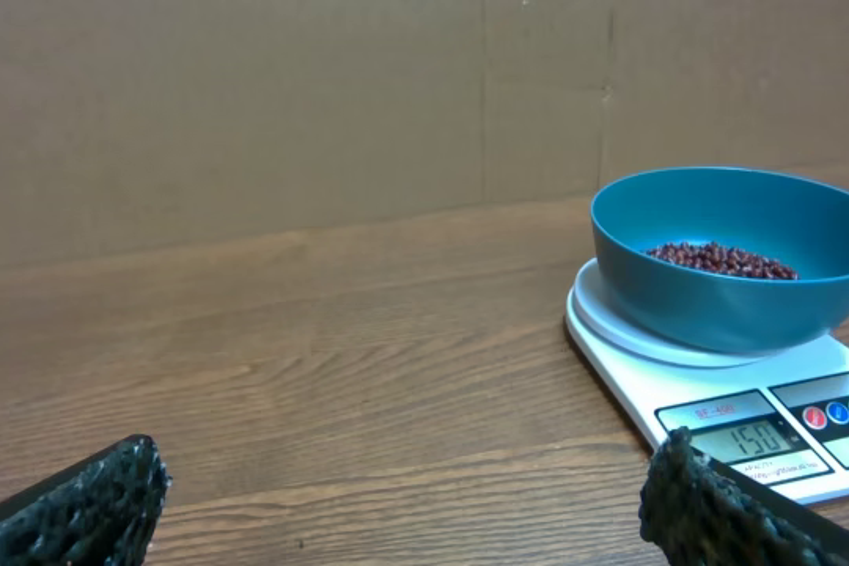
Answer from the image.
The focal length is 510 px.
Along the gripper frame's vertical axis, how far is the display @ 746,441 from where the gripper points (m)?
down: 0.123 m
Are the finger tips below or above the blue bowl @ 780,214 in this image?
below
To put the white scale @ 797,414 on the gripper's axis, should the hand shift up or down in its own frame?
down
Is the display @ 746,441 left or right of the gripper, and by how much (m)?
right: 0.179 m
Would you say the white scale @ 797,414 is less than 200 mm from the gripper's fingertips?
no
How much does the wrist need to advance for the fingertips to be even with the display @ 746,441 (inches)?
around 5.4 in
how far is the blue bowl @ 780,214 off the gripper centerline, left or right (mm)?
right: 259 mm
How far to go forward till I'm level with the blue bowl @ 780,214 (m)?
around 0.273 m
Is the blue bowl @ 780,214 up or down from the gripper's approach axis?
down
